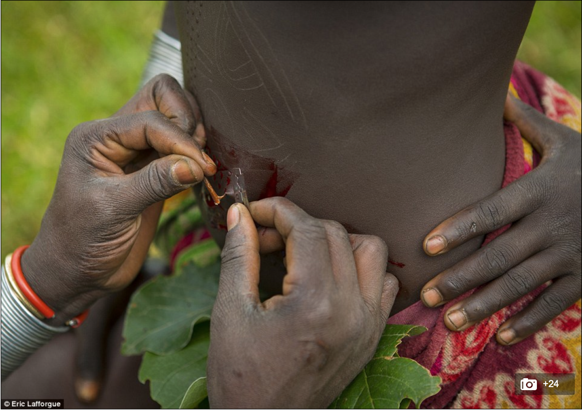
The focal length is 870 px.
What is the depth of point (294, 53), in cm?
47.8
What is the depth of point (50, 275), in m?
0.57
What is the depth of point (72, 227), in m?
0.55
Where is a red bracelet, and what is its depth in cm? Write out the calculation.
Position in the image: (34, 294)
Edges: (11, 262), (71, 326)
Apparent size = √((71 − 11)² + (326 − 262)²) = 88 px
Actual size ≈ 6.0 cm
Depth = focal length × actual size ÷ apparent size = 870 × 6.0 ÷ 88 = 59.3 cm
